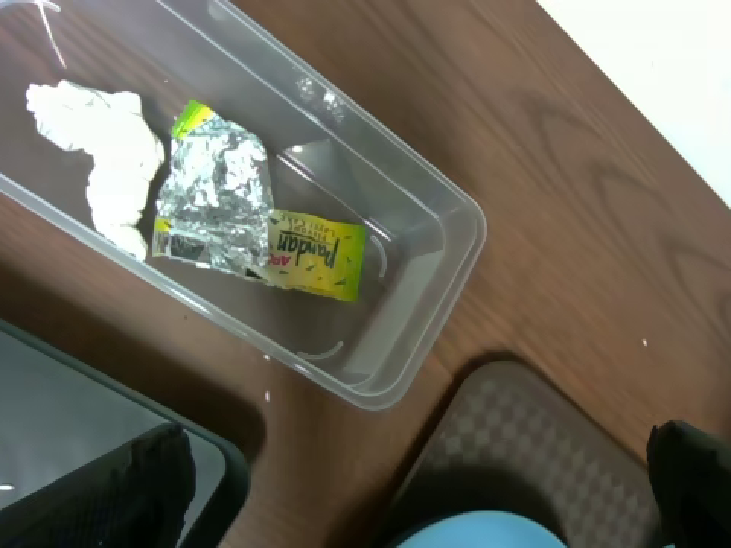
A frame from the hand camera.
<question>If the gripper shifted slightly right, as seen from its camera, would its distance to the silver wrapper become larger or smaller?</question>
<answer>larger</answer>
<question>Would a gripper starting at the left edge of the image have less or more risk of hitting the silver wrapper than one at the right edge?</question>
<answer>more</answer>
